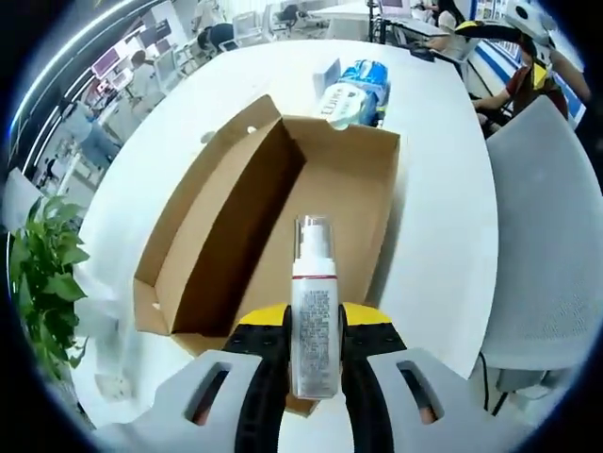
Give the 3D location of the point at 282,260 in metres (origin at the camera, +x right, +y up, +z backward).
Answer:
(-0.035, -0.053, -0.247)

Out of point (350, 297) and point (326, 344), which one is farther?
point (350, 297)

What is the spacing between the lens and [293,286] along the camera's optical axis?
0.386 ft

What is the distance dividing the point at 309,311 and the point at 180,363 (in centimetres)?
27.9

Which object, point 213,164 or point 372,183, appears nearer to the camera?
point 372,183

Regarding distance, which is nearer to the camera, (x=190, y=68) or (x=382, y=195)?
(x=382, y=195)

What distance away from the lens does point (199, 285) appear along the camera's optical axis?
17.3 cm

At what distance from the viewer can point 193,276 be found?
16.5cm

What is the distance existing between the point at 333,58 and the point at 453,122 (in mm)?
317

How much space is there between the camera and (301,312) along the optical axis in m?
0.11

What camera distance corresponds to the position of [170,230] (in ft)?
0.87

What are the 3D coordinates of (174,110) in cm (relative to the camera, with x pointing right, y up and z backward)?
(-48.1, 38.3, -51.1)

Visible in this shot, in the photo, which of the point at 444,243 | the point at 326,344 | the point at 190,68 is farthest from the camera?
the point at 190,68

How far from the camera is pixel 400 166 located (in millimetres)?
283

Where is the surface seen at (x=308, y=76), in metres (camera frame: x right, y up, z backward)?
(-0.004, 0.380, -0.439)

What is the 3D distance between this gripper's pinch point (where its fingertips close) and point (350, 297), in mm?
113

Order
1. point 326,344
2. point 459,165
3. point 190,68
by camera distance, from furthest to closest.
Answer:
point 190,68 → point 459,165 → point 326,344

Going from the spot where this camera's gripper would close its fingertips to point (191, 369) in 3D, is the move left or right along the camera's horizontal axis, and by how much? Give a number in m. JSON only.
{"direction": "left", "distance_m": 0.039}

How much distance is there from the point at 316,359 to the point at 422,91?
22.21 inches

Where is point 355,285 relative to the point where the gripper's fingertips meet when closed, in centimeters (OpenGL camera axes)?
(5.6, -2.8, -9.8)

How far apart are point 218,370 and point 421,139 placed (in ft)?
1.31

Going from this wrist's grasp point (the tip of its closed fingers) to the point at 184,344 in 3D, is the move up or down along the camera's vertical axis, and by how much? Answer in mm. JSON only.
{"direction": "down", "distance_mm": 71}

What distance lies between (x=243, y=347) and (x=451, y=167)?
36.8 centimetres

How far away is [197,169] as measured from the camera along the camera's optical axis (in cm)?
29.5

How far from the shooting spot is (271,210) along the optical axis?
0.27m

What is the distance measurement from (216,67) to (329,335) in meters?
1.03

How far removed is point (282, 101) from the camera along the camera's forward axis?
1.303 feet
